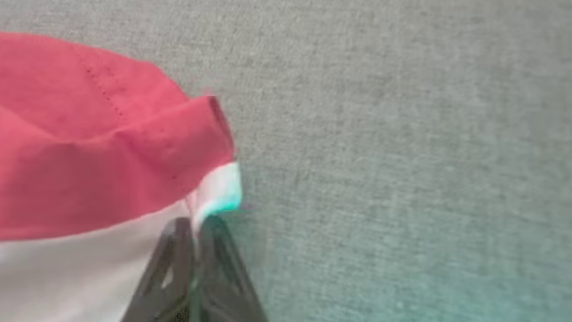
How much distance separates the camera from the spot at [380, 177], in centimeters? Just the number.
10.8
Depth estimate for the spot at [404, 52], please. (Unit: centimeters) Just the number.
13.5
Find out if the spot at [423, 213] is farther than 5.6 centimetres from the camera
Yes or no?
yes
